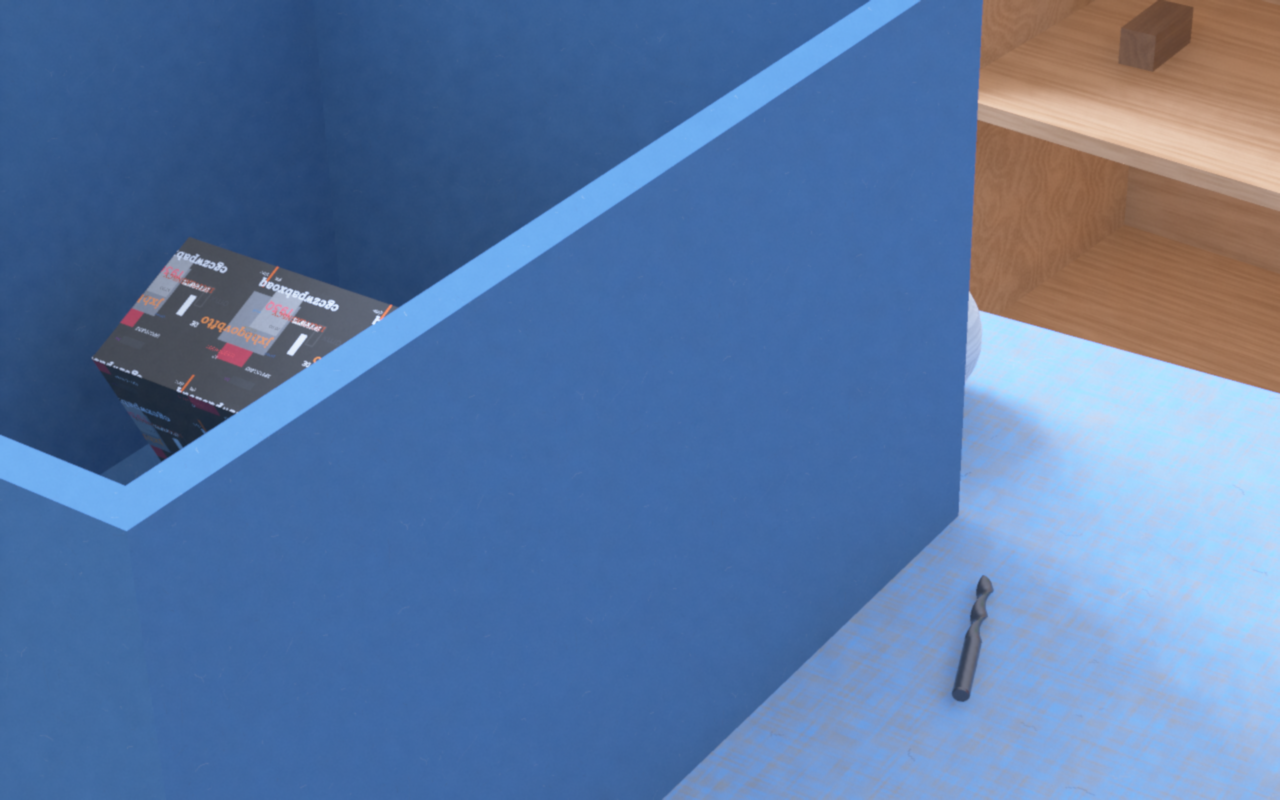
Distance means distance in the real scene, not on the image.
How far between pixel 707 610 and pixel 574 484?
107 mm

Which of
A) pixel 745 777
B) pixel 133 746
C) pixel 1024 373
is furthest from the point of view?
pixel 1024 373

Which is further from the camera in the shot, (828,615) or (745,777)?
(828,615)

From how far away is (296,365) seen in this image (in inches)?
35.56

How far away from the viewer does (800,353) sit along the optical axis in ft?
2.774

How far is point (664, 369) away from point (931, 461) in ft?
0.673

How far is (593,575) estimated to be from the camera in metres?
0.776

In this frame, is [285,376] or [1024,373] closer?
[285,376]

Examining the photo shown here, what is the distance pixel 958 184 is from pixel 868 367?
0.238 ft

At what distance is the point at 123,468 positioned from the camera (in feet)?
3.361

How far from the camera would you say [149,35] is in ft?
3.199

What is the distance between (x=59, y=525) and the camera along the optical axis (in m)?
0.611

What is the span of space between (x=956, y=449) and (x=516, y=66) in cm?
21.8

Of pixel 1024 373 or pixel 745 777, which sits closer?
pixel 745 777

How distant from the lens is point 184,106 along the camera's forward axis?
100.2 centimetres

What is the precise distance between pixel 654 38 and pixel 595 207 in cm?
24.0

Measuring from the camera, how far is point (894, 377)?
2.981 ft

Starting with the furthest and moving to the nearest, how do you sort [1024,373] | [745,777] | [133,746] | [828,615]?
[1024,373]
[828,615]
[745,777]
[133,746]

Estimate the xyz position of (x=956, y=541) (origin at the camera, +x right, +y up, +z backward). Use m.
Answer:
(0.116, -0.052, -0.975)

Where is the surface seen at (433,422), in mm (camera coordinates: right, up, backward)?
(-53, -6, -685)

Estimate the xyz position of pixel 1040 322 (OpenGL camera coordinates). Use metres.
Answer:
(0.331, 0.064, -2.204)

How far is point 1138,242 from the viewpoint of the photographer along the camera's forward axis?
232.0cm

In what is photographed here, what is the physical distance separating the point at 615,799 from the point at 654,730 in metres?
0.025
